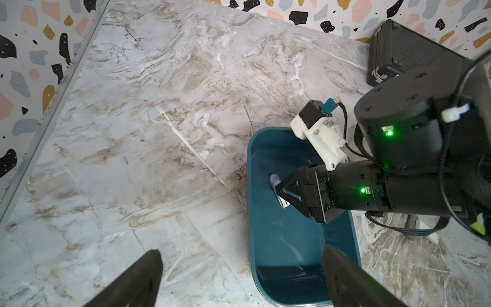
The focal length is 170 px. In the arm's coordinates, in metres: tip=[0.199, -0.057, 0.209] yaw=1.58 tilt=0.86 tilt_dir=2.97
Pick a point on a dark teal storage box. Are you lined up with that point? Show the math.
Dark teal storage box: pixel (289, 240)
Spot straight below the gripper: (217, 239)
Error right in the image ≈ 0.123 m
Error up in the image ≈ -0.003 m
Image right, in the arm's axes = (cos(yaw), sin(yaw)) = (cos(1.58), sin(1.58)) = (-0.009, 1.000)
Image up, in the arm's axes = (-sin(yaw), cos(yaw)) = (-1.000, -0.009)
Move = error right * image right + error up * image up = 0.123 * (-0.009, 1.000) + (-0.003) * (-1.000, -0.009) = (0.002, 0.123) m
Goal = tip + move = (0.199, -0.057) + (0.002, 0.123) = (0.201, 0.066) m
Length of the move = sqrt(0.002^2 + 0.123^2) = 0.123 m
Lined up (within 0.02 m)? 0.123 >= 0.02, so no
